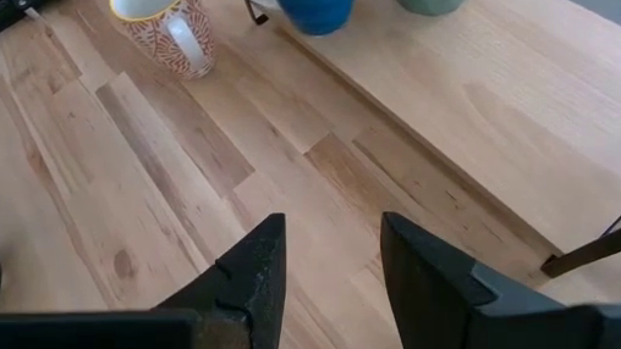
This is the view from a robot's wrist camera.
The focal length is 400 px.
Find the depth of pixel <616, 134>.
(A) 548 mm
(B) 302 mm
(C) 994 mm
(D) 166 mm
B
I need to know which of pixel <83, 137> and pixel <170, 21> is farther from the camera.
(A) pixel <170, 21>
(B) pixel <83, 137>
B
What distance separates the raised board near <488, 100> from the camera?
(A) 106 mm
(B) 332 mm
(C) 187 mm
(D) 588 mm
B
